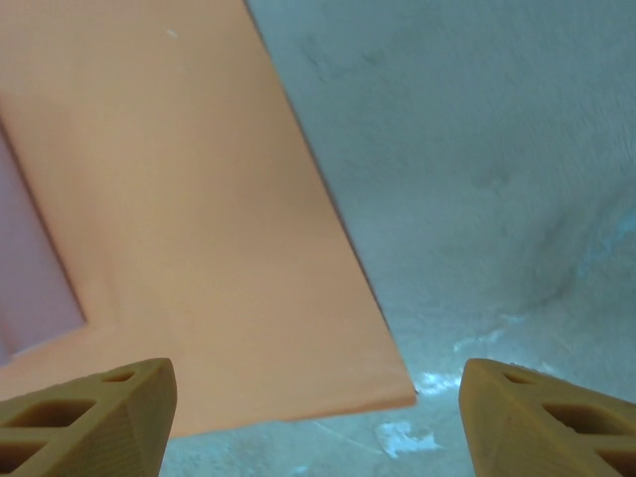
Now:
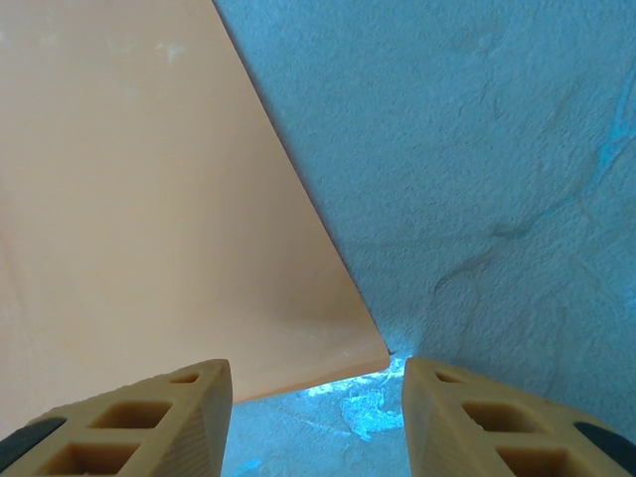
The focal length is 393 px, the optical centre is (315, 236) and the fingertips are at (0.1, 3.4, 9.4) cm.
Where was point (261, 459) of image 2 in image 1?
[308, 466]
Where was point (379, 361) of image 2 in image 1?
[408, 399]
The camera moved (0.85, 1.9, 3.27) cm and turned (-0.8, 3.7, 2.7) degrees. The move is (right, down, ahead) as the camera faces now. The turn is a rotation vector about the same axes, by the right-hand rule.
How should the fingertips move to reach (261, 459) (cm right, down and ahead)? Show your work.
Same point in image 1: (308, 466)
Lens distortion: small
Corrected for the turn = (308, 466) rotated by (0.8, -3.7, -2.7) degrees = (293, 460)
Disparity in x = 293 - 261 = 32 px
Pixels from centre = 293 - 315 = -22 px
Depth = (focal length * move right - pixels from centre * move ahead) / disparity = (393 * 0.85 - (-22) * 3.27) / 32 = (334.05 - (-71.94)) / 32 = 405.99 / 32 = 12.7 cm
Right of the camera = (x - centre x) * depth / focal length = (261 - 315) * 12.7 / 393 = -1.7 cm
Down from the camera = (y - centre y) * depth / focal length = (459 - 236) * 12.7 / 393 = 7.2 cm
Offset = (right, down, depth) - fingertips = (-1.7, 7.2, 12.7) - (0.1, 3.4, 9.4) = (-1.8, 3.8, 3.3) cm
Between the fingers? no
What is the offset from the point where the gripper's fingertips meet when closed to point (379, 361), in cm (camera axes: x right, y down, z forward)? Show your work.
Same point in image 1: (408, 399)
Lens distortion: small
Corrected for the turn = (408, 399) rotated by (0.8, -3.7, -2.7) degrees = (388, 387)
Disparity in y = 387 - 361 = 26 px
Pixels from centre = 387 - 236 = 151 px
Depth = (focal length * move down - pixels from centre * move ahead) / disparity = (393 * 1.9 - 151 * 3.27) / 26 = (746.7 - 493.77) / 26 = 252.93 / 26 = 9.7 cm
Right of the camera = (x - centre x) * depth / focal length = (379 - 315) * 9.7 / 393 = 1.6 cm
Down from the camera = (y - centre y) * depth / focal length = (361 - 236) * 9.7 / 393 = 3.1 cm
Offset = (right, down, depth) - fingertips = (1.6, 3.1, 9.7) - (0.1, 3.4, 9.4) = (1.5, -0.3, 0.3) cm
Between the fingers? yes
